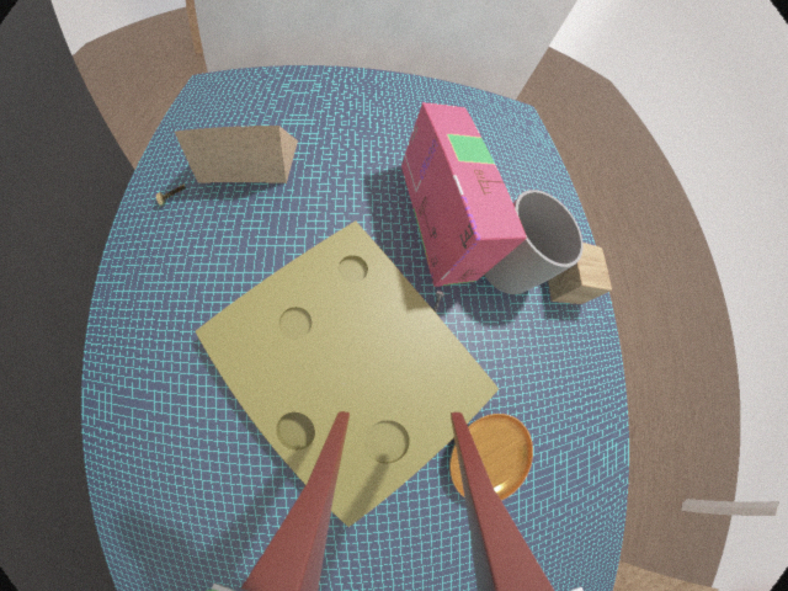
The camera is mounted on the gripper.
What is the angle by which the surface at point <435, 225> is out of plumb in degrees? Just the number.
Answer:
0
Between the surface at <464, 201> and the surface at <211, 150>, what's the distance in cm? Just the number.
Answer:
22.4
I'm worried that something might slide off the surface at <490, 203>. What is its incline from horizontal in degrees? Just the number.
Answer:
0
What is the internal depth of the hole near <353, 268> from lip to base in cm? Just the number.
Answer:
0.6
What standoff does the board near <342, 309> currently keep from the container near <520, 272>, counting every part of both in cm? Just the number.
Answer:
7.2
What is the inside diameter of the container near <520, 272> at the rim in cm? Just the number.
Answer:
6.9
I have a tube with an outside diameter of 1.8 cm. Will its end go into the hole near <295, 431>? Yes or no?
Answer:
Yes
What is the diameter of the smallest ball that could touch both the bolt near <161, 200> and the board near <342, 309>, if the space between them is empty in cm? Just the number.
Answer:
14.7
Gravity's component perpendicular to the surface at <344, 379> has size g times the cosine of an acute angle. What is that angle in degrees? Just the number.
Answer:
0
